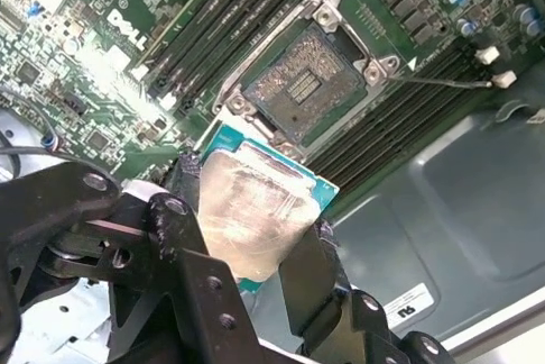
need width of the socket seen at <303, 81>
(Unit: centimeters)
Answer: 6.6 cm
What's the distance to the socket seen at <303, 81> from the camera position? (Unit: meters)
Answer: 0.275 m
